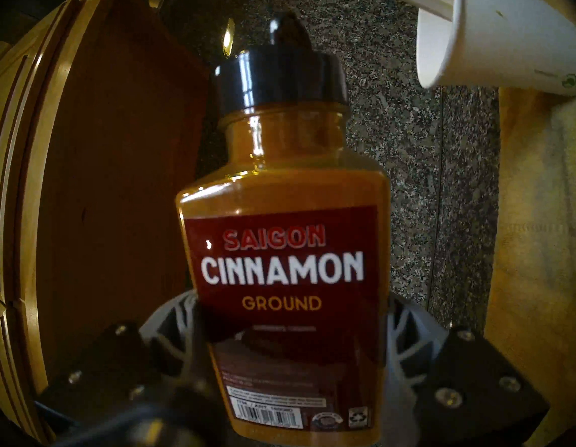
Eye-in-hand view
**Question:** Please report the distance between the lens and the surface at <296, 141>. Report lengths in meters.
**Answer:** The depth of the surface at <296, 141> is 0.085 m.

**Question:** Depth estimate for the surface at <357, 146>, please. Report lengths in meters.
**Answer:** The surface at <357, 146> is at a depth of 0.418 m.

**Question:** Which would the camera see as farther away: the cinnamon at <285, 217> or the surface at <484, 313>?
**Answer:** Out of the cinnamon at <285, 217> and the surface at <484, 313>, the one further from the camera is the surface at <484, 313>.

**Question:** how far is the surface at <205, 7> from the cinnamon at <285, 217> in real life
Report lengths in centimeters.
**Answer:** The estimated distance from the surface at <205, 7> to the cinnamon at <285, 217> is 69.6 cm.

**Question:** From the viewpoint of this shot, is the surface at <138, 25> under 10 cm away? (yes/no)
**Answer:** no

